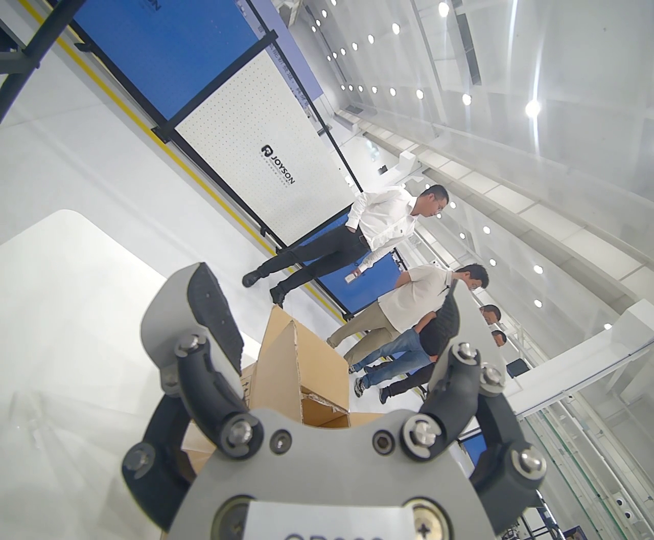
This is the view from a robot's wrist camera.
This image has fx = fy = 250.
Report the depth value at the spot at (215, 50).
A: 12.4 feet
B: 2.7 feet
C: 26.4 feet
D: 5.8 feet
D
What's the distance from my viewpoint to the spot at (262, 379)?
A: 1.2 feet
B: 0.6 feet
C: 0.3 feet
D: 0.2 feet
A
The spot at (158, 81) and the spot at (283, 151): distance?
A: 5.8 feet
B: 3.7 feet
B
